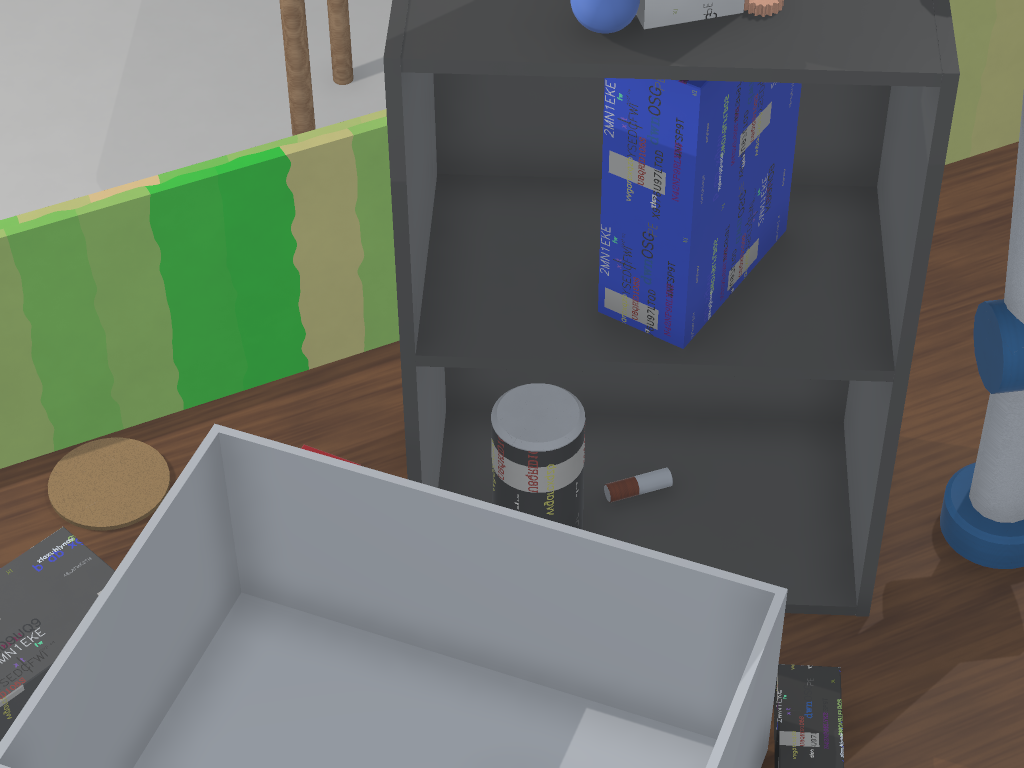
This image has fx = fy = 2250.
Input: What's the z-distance of the battery at (638,485) from the camera?
A: 0.65 m B: 1.04 m C: 1.67 m
Output: C
Input: Between the box at (689,195) and the coaster at (108,483), which is further from where the shot was taken?
A: the coaster B: the box
Output: A
Input: distance from camera to the can at (539,453)?
A: 1.55 m B: 3.15 m C: 6.37 m D: 0.77 m
Output: A
Input: Let me know the depth of the spot at pixel (239,700).
A: 0.60 m B: 0.97 m C: 1.56 m D: 0.38 m
Output: C
